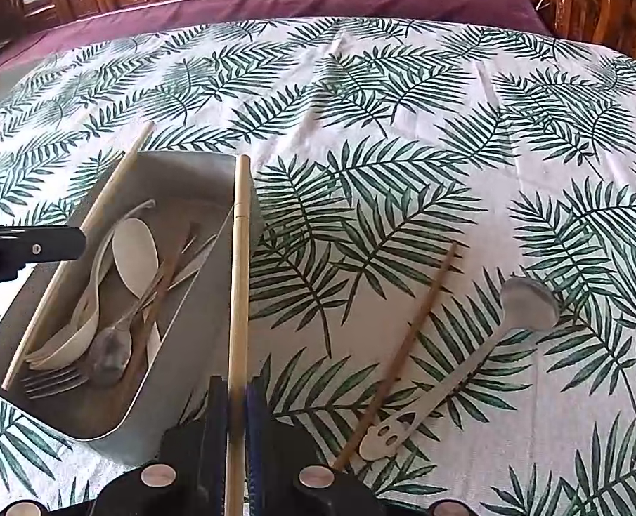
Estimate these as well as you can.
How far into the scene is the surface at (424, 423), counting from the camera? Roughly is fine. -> About 0.22 meters.
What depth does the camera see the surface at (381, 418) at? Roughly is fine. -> About 0.22 meters.
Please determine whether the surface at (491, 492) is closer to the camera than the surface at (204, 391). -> Yes.
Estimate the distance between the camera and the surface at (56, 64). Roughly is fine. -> About 0.64 meters.
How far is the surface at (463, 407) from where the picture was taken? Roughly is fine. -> About 0.22 meters.
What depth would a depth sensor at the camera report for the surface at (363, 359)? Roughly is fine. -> About 0.24 meters.
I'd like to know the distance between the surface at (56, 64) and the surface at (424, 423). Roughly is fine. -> About 0.82 meters.
